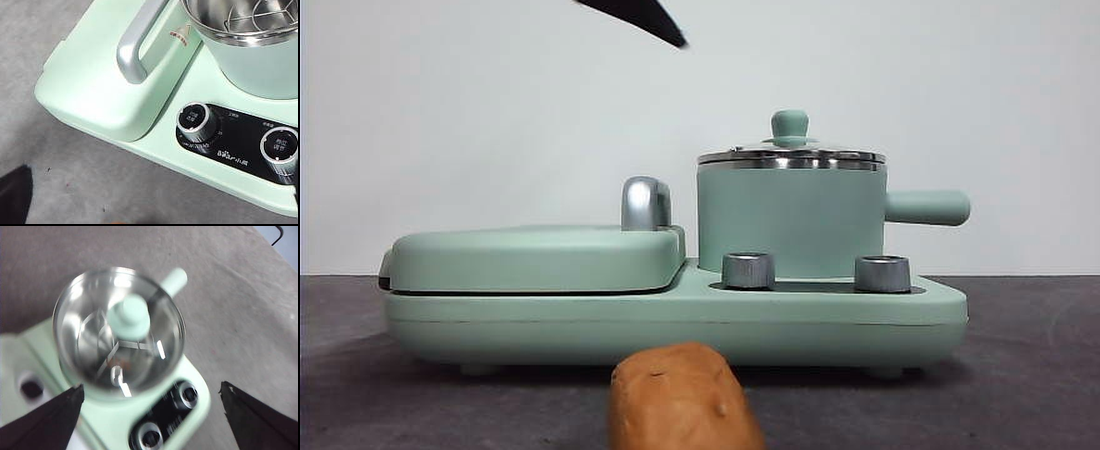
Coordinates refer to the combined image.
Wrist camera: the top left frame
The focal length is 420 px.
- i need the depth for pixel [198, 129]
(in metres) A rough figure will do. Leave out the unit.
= 0.37
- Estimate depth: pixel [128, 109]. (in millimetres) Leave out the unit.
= 404
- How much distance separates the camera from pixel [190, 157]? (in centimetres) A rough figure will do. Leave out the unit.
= 38
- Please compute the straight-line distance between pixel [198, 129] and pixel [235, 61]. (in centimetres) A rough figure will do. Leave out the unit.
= 7
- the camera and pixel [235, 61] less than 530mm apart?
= yes
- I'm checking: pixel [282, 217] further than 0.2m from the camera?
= yes
